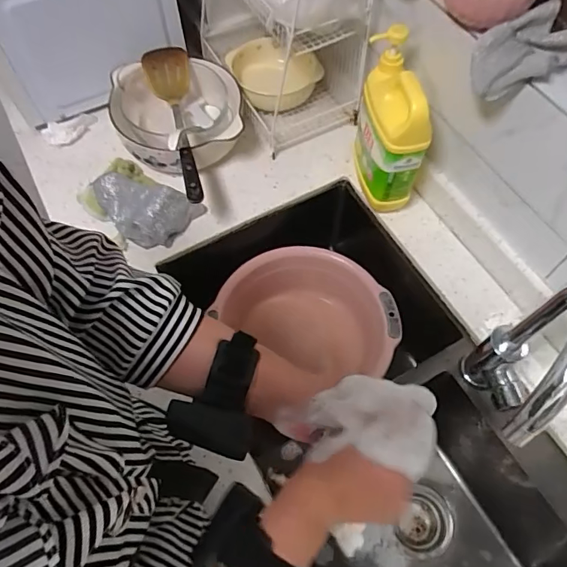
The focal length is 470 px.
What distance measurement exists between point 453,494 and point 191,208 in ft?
2.168

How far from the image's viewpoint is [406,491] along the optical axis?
0.359m

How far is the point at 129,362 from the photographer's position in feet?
1.266

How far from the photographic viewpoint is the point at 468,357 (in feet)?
2.206

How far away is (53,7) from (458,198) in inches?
27.84

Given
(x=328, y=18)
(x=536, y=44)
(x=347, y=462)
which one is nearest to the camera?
(x=347, y=462)

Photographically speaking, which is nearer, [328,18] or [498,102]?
[498,102]

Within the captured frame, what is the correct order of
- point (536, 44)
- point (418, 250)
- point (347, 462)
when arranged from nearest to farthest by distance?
1. point (347, 462)
2. point (536, 44)
3. point (418, 250)

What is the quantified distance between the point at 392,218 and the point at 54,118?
25.52 inches

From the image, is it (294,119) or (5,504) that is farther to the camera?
(294,119)

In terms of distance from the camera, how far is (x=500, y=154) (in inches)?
25.49

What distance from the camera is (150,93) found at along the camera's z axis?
0.877 m

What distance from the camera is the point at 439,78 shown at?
66.1 centimetres

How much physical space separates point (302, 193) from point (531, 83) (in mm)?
383

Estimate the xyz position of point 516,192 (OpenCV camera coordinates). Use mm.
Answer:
(323, -126, 657)

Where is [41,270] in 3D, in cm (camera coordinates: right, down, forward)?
(-17.1, -1.0, 33.4)

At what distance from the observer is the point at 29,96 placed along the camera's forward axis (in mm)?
818

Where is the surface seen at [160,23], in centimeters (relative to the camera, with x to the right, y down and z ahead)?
(-21.7, -46.2, 83.9)

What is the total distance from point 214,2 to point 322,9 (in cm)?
34.3

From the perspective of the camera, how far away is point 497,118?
61.8 cm

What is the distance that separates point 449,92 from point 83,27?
0.610 metres

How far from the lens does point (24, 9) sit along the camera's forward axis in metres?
0.720

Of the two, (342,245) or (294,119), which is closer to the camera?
(294,119)
